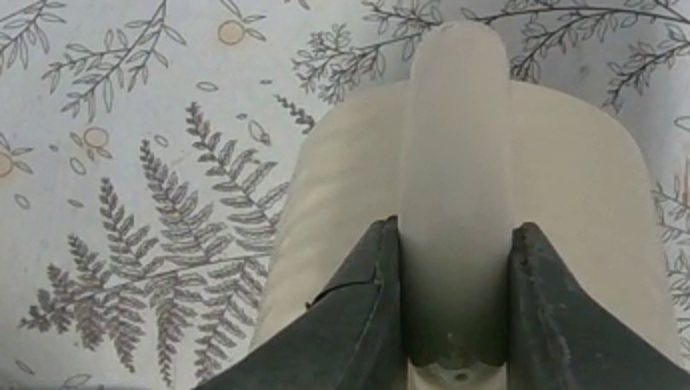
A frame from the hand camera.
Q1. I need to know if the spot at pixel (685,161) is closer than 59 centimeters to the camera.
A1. Yes.

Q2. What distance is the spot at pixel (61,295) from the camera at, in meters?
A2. Estimated at 0.295 meters.

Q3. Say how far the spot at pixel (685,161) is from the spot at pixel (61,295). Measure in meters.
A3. Around 0.202 meters, point to point.

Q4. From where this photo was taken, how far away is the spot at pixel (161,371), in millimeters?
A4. The spot at pixel (161,371) sits about 287 millimeters away.

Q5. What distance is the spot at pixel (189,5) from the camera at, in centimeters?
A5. Maybe 28.7 centimeters.

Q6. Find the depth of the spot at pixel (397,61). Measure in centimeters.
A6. Roughly 27.1 centimeters from the viewpoint.

